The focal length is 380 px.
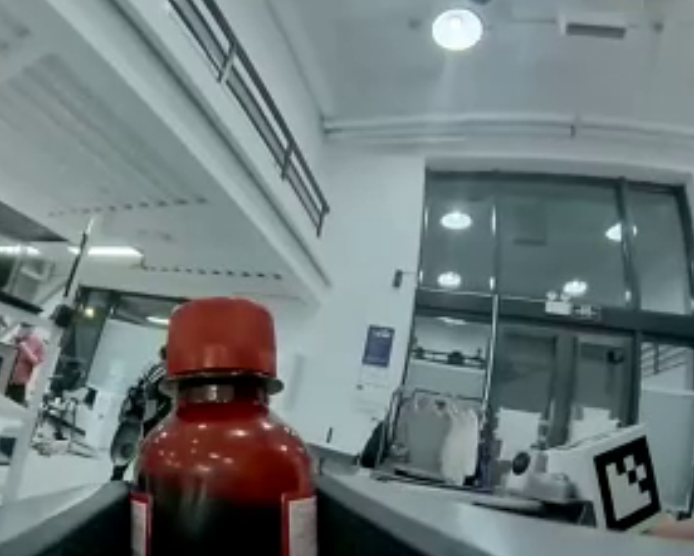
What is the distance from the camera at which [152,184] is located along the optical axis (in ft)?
9.473

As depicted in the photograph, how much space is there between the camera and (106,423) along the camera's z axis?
169.78 inches

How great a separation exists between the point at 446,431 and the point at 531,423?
99.9 cm

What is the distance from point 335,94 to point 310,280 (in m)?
2.512

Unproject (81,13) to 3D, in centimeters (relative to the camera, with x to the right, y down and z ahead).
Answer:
(-103.9, -118.9, 118.7)

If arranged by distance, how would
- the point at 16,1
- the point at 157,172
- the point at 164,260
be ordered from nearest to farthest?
the point at 16,1 < the point at 157,172 < the point at 164,260

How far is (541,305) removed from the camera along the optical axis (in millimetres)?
4434

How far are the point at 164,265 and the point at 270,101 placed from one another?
2.932m

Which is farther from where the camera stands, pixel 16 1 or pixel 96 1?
pixel 96 1

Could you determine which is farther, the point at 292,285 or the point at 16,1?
the point at 292,285

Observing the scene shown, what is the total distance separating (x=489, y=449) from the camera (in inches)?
155.83

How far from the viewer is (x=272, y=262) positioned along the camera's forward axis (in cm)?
360.7

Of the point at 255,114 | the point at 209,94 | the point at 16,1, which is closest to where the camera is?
the point at 16,1

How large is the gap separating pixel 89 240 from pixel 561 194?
5351mm

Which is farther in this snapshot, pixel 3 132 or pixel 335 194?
pixel 335 194

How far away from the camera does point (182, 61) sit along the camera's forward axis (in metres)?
1.737

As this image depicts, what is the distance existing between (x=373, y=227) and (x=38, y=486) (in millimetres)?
4658

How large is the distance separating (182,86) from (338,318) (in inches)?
124.30

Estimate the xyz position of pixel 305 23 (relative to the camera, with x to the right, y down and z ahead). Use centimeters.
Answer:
(-29.9, -277.3, 379.4)

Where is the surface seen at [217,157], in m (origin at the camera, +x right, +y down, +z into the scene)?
(-0.790, -0.789, 2.278)

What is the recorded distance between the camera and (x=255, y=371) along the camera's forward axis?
0.101 m

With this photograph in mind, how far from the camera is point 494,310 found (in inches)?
176.48

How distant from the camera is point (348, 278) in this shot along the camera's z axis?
469.1 cm
